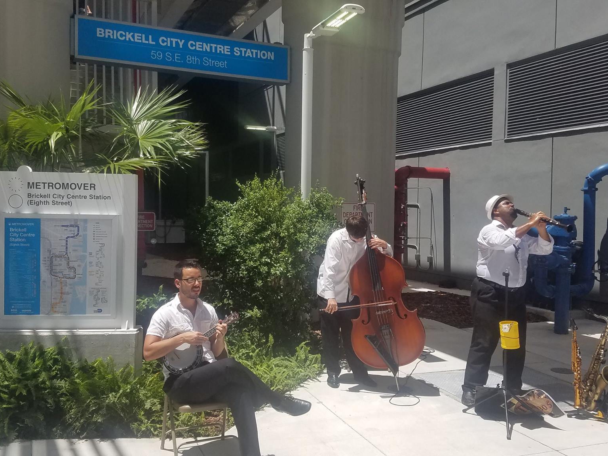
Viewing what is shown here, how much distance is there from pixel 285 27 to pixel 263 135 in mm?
8186

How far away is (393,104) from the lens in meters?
8.95

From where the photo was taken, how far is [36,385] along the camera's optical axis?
4.44m

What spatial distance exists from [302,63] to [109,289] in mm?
4482

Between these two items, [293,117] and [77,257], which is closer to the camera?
[77,257]

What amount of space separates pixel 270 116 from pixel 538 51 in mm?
7958

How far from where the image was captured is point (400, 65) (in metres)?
14.3

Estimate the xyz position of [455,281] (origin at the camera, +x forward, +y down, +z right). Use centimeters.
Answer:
(1246, 108, 306)

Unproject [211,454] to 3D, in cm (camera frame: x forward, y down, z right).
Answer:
(413, 152, -62)

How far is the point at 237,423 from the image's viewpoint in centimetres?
374

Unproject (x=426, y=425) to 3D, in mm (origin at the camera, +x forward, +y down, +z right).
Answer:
(4716, 1510, 934)

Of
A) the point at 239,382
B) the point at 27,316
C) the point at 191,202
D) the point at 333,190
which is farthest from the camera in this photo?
the point at 191,202

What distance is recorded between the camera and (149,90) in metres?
8.79

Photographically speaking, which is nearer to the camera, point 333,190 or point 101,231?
point 101,231

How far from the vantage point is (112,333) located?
16.1 ft

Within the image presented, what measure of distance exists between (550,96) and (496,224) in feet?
19.2

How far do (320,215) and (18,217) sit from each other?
310cm

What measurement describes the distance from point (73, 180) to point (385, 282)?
272cm

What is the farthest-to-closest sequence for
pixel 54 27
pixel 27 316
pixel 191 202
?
pixel 191 202 > pixel 54 27 > pixel 27 316

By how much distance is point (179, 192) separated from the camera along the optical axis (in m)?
18.5

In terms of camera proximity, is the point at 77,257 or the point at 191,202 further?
the point at 191,202

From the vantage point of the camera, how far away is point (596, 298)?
896 centimetres

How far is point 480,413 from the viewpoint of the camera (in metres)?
4.90
